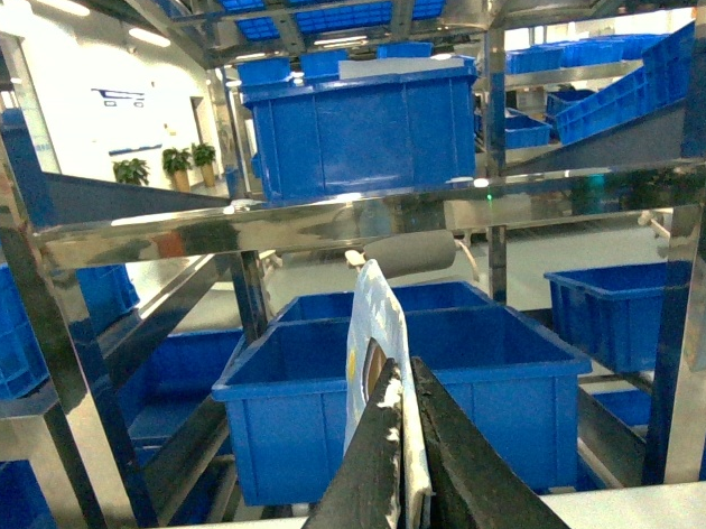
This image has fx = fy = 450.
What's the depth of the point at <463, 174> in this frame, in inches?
Around 26.8 in.
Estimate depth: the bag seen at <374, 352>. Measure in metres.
0.140 m from the camera.
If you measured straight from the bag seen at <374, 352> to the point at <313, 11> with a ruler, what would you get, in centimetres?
89.6 cm or so.
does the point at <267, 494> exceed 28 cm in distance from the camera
Yes
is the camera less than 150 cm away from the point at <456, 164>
Yes
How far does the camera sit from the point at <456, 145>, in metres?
0.673 m, roughly.
